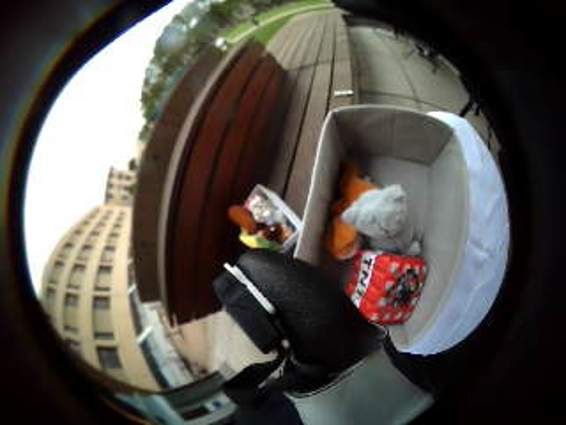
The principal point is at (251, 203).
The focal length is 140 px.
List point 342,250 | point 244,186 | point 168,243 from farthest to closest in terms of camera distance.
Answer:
point 244,186
point 168,243
point 342,250

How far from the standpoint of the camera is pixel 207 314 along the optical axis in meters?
0.91

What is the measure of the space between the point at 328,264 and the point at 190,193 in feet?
2.42

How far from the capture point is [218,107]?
0.75 meters

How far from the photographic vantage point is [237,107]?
0.83 metres

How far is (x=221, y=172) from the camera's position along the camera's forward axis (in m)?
0.85

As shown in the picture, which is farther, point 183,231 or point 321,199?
point 183,231

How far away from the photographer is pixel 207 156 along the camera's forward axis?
778 mm

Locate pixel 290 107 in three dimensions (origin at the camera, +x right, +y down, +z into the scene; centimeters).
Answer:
(30.8, -75.5, 91.1)

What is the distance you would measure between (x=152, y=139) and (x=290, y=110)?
102.8 cm

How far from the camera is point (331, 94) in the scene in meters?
0.70

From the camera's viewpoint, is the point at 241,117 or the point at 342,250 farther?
the point at 241,117

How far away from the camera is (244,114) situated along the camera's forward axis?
2.865 ft

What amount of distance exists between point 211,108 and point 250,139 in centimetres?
34.1

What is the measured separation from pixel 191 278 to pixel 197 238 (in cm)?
29.9

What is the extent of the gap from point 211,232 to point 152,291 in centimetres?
77.5

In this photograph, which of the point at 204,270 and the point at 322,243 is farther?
the point at 204,270

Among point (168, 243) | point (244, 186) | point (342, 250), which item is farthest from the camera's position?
point (244, 186)

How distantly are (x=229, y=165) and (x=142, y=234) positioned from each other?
0.78 meters

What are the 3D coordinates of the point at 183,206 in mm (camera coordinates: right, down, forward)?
(-389, 16, 729)

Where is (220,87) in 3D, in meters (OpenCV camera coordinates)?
(-0.208, -0.772, 0.724)

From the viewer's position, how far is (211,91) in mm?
702

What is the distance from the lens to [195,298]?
2.722 ft
